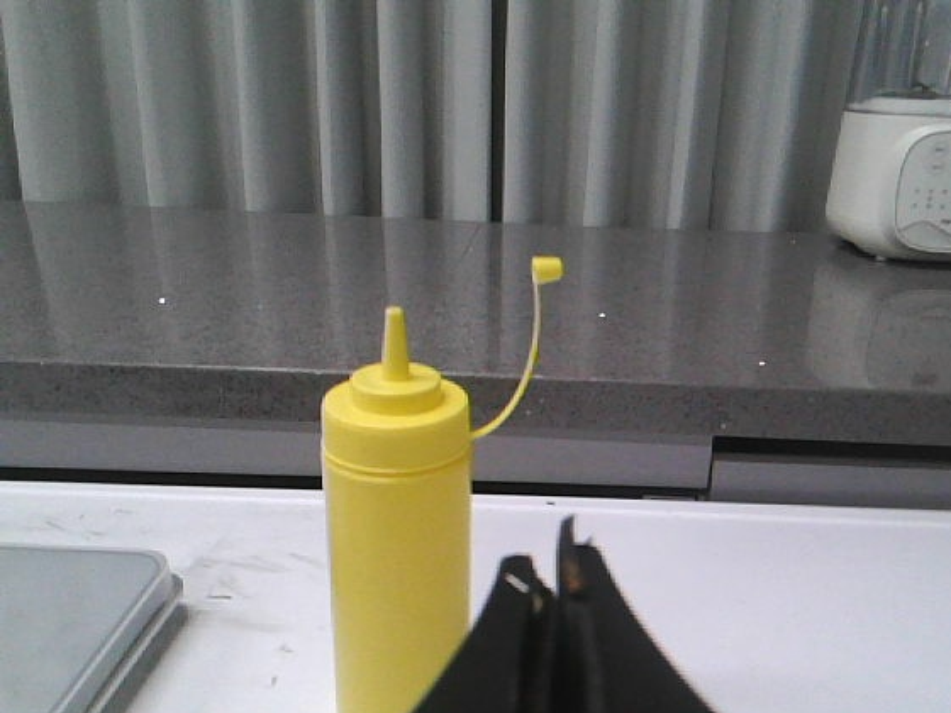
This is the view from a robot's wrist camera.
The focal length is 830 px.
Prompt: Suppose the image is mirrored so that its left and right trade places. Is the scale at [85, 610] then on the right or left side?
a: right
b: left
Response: a: right

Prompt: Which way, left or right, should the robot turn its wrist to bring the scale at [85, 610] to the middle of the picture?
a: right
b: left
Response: b: left

